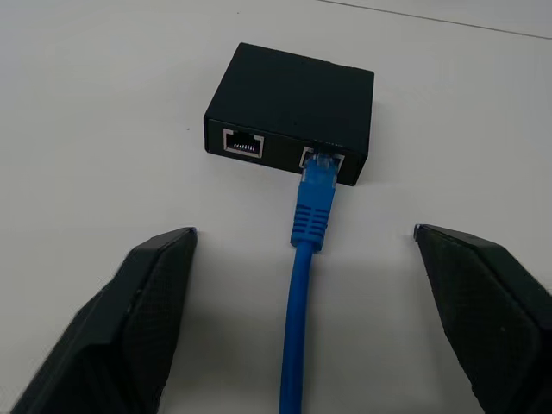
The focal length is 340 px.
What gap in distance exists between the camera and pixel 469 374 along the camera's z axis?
0.074 metres

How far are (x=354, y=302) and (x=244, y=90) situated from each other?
80 millimetres

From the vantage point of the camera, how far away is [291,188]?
0.123 m

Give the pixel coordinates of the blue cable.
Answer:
[304, 285]

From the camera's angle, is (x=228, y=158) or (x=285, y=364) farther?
(x=228, y=158)

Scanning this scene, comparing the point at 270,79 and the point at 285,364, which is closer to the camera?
the point at 285,364

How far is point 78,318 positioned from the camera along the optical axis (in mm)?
60

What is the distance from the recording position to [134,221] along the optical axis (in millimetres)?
110

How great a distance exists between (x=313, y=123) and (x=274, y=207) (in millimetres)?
31

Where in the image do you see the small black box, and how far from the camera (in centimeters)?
(293, 112), 11.6 centimeters

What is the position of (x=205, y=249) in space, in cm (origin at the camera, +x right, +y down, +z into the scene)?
(-2.1, 1.4, 10.8)

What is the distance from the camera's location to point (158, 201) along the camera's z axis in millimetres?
115

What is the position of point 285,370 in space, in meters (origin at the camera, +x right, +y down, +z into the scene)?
(0.004, 0.042, 0.086)

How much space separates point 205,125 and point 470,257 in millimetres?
87

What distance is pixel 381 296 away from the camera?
10.5 cm

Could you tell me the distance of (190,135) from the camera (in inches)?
5.18

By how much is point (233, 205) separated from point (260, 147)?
0.073ft

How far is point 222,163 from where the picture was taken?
0.411 feet
